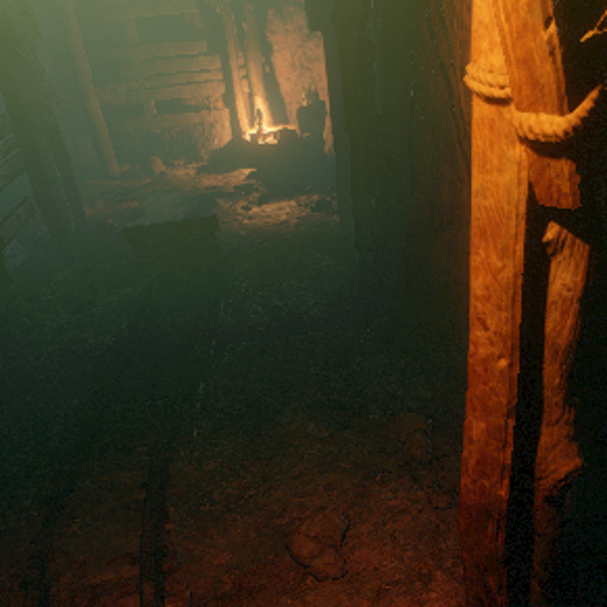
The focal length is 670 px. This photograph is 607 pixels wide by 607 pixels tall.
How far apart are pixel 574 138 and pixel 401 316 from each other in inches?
178

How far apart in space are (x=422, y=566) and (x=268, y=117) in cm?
1274

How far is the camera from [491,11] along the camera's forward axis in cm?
204

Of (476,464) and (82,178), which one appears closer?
(476,464)

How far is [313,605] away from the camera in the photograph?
3926mm

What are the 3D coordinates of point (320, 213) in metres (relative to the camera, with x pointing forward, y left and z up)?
(11.65, -0.34, 1.41)

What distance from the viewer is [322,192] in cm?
1269

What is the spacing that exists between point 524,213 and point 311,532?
276 cm

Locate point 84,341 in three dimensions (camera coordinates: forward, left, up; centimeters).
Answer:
(795, 245, -49)

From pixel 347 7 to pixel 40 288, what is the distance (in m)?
5.53

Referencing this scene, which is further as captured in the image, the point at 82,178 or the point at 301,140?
the point at 82,178

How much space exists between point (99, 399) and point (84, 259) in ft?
14.2

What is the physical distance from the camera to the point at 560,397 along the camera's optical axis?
2569 millimetres

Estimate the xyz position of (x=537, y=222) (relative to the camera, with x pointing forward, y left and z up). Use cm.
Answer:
(230, -81, 27)

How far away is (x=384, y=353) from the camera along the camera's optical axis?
6.55 meters

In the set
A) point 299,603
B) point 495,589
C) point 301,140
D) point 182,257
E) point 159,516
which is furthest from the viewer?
point 301,140

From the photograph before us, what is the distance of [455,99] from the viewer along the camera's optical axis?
5.06 metres

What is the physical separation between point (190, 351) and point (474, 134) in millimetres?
5217

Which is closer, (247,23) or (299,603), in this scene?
(299,603)

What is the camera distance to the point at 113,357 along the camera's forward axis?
7.32m

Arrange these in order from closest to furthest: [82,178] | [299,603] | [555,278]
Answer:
[555,278]
[299,603]
[82,178]

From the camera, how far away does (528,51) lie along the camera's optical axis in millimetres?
1847

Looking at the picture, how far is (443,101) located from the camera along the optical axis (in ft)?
18.1
